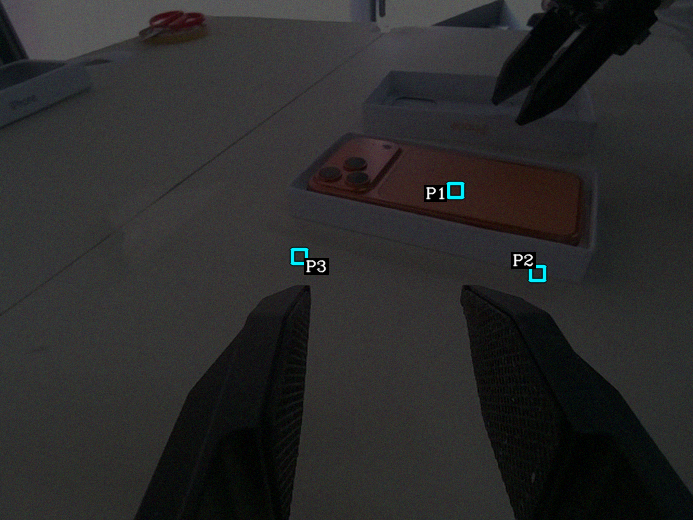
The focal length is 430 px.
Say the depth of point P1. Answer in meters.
I'd say 0.25 m.
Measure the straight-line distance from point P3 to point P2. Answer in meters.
Just about 0.13 m.
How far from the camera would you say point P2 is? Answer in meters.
Roughly 0.22 m.
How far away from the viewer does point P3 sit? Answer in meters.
It's 0.25 m away.
